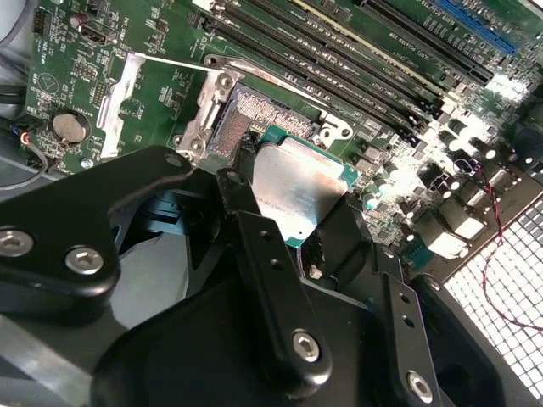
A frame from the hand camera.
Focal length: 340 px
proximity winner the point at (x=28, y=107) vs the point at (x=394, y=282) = The point at (x=394, y=282).
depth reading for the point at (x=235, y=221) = 0.089 meters.
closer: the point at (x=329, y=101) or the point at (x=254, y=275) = The point at (x=254, y=275).
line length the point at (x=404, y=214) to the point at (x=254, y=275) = 0.200 meters.
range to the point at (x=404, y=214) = 0.246 meters.
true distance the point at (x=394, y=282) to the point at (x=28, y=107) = 0.238 meters.
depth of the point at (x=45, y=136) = 0.223 meters.
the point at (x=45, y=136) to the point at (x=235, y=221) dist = 0.201 meters.
